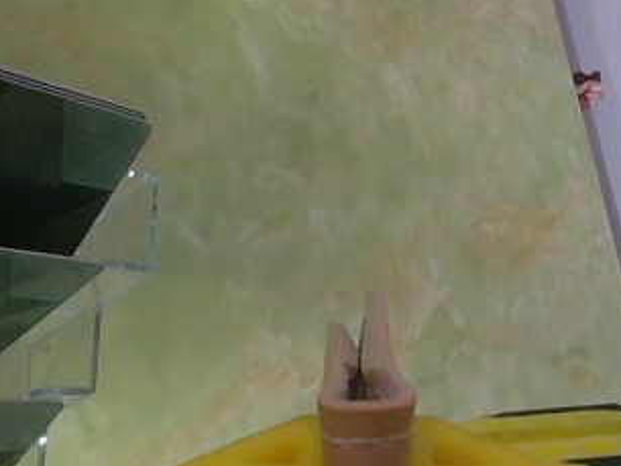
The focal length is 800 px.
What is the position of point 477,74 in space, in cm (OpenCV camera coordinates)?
(11.6, -11.0, 54.3)

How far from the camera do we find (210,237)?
1.088ft

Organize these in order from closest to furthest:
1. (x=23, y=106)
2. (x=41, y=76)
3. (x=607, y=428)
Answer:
(x=23, y=106), (x=607, y=428), (x=41, y=76)

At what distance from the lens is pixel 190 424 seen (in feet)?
1.00

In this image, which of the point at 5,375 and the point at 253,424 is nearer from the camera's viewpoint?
the point at 5,375

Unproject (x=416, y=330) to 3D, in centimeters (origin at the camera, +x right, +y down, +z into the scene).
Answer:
(5.6, 5.1, 42.1)

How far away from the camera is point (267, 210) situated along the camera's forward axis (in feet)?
1.18

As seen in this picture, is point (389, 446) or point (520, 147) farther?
point (520, 147)

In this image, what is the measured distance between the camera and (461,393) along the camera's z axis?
0.44 m

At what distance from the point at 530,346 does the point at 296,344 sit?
21.5 centimetres

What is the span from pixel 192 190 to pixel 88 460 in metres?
0.11

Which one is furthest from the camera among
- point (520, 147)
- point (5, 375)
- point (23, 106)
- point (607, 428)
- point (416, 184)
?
point (520, 147)

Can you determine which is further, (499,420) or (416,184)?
(416,184)

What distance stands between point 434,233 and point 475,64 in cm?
15.2

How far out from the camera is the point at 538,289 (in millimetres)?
535

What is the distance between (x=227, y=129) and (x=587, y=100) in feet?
1.60

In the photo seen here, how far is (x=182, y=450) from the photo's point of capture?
0.981 ft

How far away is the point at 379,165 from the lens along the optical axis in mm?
430

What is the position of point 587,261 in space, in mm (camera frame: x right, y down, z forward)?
(213, 22, 608)

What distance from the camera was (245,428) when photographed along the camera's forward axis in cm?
32.3

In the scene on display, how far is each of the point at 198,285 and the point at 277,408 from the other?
6.2 centimetres

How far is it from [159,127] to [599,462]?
22.6 centimetres

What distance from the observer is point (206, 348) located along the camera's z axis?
317 millimetres
